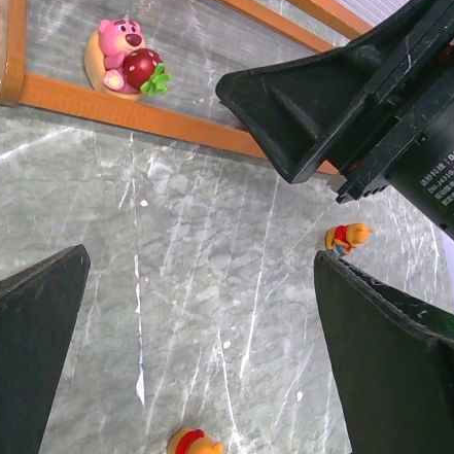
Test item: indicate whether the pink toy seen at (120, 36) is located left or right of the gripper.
Left!
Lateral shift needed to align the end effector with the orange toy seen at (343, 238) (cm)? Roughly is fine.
Just about 15 cm right.
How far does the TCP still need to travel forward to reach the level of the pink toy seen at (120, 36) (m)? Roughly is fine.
0.21 m forward.
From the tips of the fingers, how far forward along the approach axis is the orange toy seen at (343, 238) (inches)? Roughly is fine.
Approx. 7 in.
